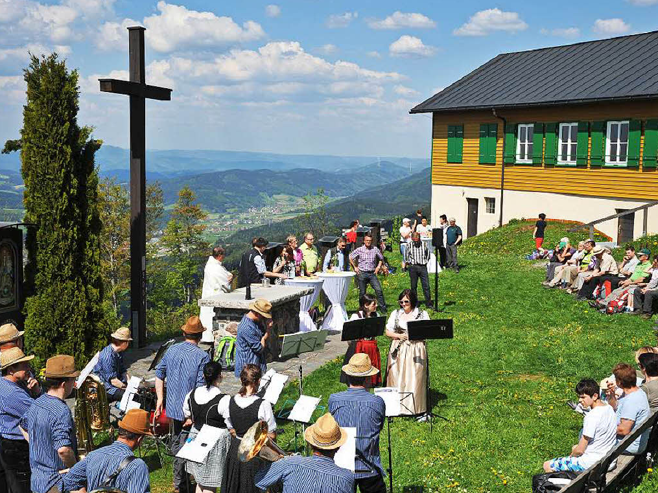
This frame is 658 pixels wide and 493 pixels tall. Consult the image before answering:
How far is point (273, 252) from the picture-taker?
17423mm

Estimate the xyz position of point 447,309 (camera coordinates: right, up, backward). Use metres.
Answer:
(2.88, -1.54, -17.05)

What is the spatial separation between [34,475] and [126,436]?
1.49m

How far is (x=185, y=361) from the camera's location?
7939 millimetres

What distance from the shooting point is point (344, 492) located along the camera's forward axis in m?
5.43

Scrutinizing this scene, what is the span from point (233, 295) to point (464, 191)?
2318 centimetres

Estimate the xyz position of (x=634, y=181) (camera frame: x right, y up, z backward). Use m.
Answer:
(11.75, 2.52, -26.98)

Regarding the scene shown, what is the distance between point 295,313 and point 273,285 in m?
1.01

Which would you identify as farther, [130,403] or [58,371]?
[130,403]

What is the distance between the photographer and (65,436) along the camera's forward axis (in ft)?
20.8

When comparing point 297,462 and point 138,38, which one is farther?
point 138,38

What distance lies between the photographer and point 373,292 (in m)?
19.6

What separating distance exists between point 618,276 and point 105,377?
1277 centimetres

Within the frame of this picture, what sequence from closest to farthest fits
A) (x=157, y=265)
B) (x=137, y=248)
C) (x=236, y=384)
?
(x=236, y=384), (x=137, y=248), (x=157, y=265)

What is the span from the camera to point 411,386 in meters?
10.1

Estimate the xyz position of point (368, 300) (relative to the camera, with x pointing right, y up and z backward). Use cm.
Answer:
(58, -80, -1034)

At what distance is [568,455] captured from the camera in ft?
29.1

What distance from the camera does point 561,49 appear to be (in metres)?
34.4

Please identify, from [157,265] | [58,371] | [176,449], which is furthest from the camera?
[157,265]

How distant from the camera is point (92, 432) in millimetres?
9058

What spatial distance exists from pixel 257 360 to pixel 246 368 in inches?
105

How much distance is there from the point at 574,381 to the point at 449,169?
2474 cm

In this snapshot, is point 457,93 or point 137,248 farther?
point 457,93
